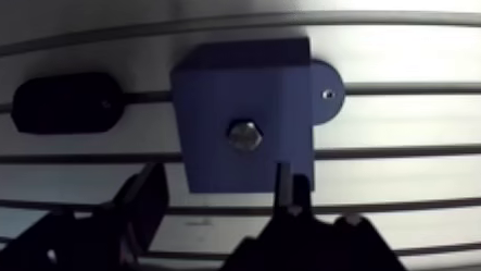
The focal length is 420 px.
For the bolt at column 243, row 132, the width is 2 cm.
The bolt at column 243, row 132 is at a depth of 22 cm.
